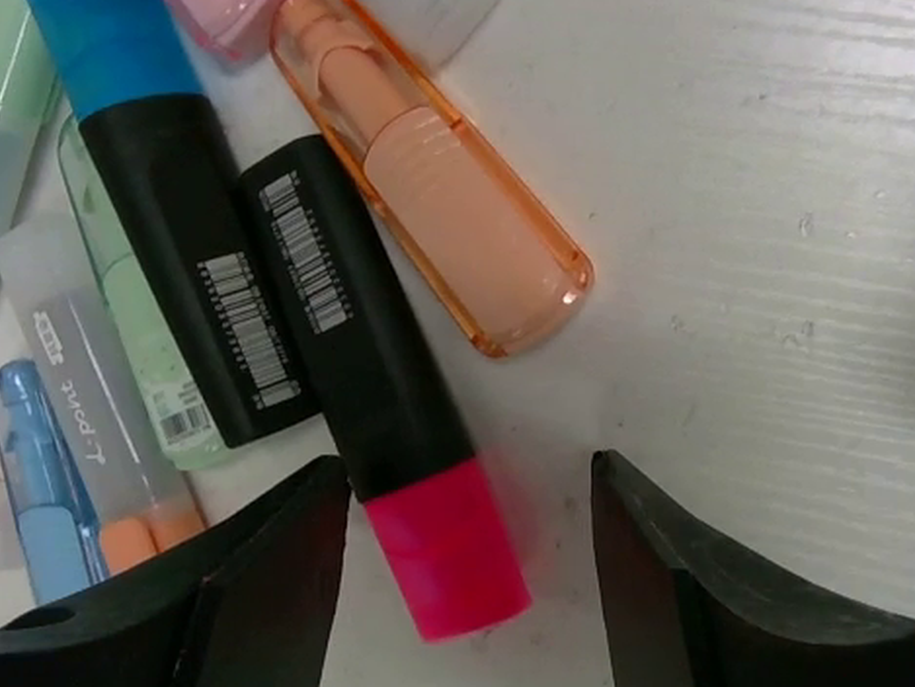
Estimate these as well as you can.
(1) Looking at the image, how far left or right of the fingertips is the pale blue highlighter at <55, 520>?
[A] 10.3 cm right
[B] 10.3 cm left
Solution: B
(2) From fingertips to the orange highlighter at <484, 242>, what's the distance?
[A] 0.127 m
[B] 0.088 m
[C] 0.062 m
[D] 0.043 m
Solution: D
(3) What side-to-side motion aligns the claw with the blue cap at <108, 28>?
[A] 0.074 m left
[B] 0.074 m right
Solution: A
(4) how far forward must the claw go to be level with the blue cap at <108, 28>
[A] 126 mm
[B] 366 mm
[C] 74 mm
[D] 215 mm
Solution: C
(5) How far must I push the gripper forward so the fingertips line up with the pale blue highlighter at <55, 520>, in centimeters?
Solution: 1.2 cm
